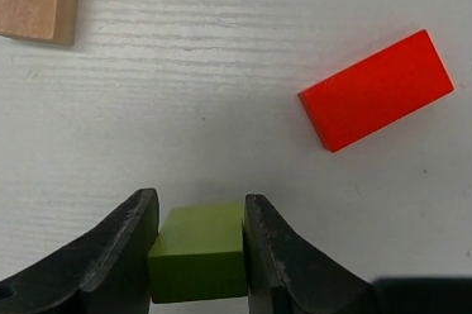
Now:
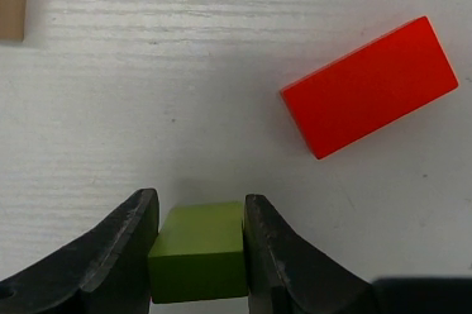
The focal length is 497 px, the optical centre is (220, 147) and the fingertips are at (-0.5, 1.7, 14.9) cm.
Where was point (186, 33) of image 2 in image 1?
[217, 42]
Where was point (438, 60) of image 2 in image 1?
[436, 67]
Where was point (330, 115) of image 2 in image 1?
[343, 114]
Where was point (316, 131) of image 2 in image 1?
[330, 127]
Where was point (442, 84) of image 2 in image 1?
[439, 87]
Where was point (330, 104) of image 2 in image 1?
[343, 104]
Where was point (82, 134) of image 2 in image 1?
[122, 130]
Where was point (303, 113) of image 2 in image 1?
[318, 112]
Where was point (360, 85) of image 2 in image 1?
[368, 88]
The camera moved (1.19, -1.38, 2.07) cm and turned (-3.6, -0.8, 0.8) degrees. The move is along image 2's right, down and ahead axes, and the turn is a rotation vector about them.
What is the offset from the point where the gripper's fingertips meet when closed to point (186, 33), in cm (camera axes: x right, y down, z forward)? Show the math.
Match in image 1: (217, 42)
Lens distortion: small
Corrected for the turn = (217, 42) rotated by (3.6, 0.8, -0.8) degrees = (222, 9)
Disparity in x = 222 - 186 = 36 px
Pixels from centre = 222 - 220 = 2 px
Depth = (focal length * move right - pixels from centre * move ahead) / disparity = (497 * 1.19 - 2 * 2.07) / 36 = (591.43 - 4.14) / 36 = 587.29 / 36 = 16.3 cm
Right of the camera = (x - centre x) * depth / focal length = (186 - 220) * 16.3 / 497 = -1.1 cm
Down from the camera = (y - centre y) * depth / focal length = (33 - 147) * 16.3 / 497 = -3.7 cm
From the fingertips = (right, down, depth) - fingertips = (-1.1, -3.7, 16.3) - (-0.5, 1.7, 14.9) = (-0.6, -5.4, 1.4) cm
Between the fingers? no
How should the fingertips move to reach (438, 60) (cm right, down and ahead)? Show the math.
Match in image 1: (436, 67)
Lens distortion: small
Corrected for the turn = (436, 67) rotated by (3.6, 0.8, -0.8) degrees = (446, 31)
Disparity in y = 31 - 60 = -29 px
Pixels from centre = 31 - 147 = -116 px
Depth = (focal length * move down - pixels from centre * move ahead) / disparity = (497 * (-1.38) - (-116) * 2.07) / (-29) = (-685.86 - (-240.12)) / (-29) = -445.74 / (-29) = 15.4 cm
Right of the camera = (x - centre x) * depth / focal length = (438 - 220) * 15.4 / 497 = 6.8 cm
Down from the camera = (y - centre y) * depth / focal length = (60 - 147) * 15.4 / 497 = -2.7 cm
From the fingertips = (right, down, depth) - fingertips = (6.8, -2.7, 15.4) - (-0.5, 1.7, 14.9) = (7.3, -4.4, 0.5) cm
Between the fingers? no
